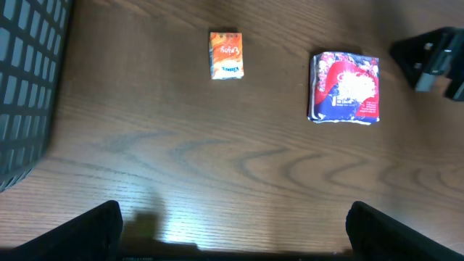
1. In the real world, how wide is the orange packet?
roughly 0.053 m
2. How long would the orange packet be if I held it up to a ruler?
I make the orange packet about 0.076 m.
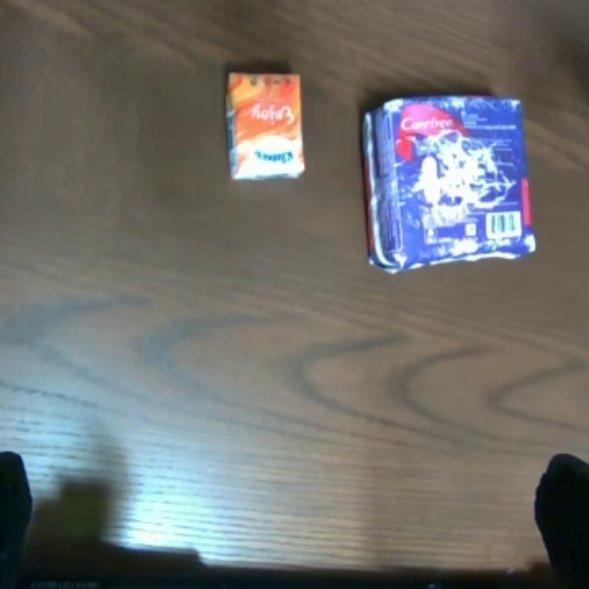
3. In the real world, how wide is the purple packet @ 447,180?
roughly 0.125 m
